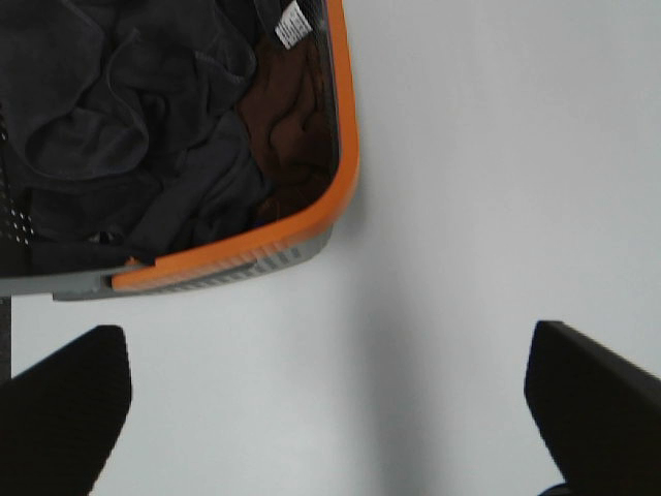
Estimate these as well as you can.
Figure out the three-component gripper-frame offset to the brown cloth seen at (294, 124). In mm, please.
left 21 / up 9 / forward 274

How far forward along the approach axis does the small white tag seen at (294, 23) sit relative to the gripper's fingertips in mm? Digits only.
333

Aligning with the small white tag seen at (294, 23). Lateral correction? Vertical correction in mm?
left 22 / up 78

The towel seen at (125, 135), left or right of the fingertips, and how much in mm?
left 158

